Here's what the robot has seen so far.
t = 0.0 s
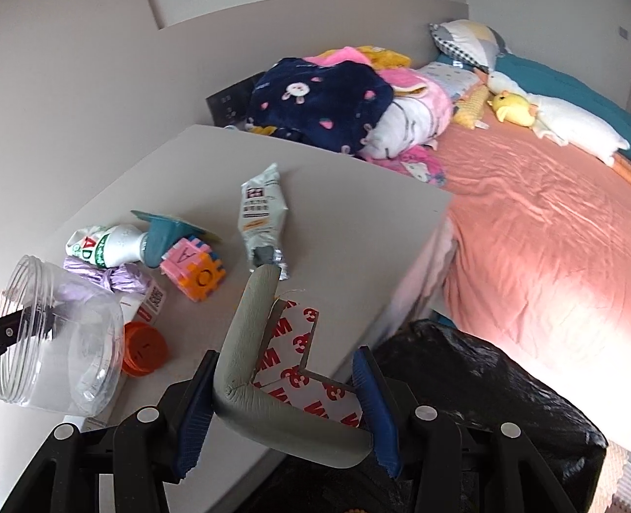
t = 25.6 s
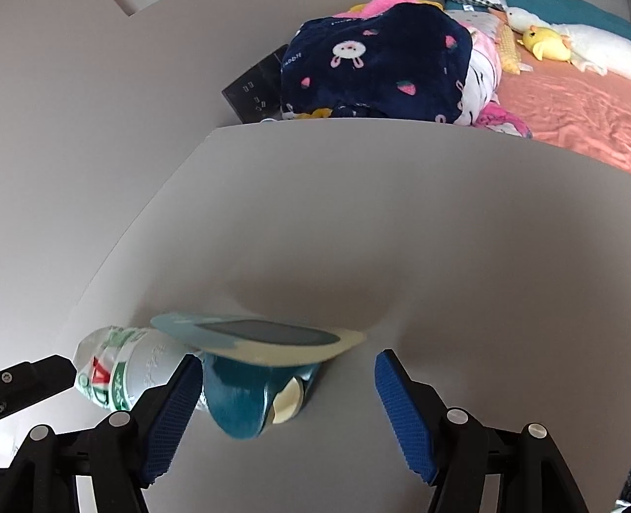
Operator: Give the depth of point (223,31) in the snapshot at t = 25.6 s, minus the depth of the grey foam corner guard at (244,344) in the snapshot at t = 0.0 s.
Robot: 24.3 centimeters.
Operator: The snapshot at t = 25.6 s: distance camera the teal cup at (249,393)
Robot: 10.3 centimeters.
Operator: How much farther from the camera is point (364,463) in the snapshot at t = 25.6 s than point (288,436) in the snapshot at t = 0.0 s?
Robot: 2.6 centimeters.
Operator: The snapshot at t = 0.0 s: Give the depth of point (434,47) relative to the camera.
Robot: 128.2 centimeters.
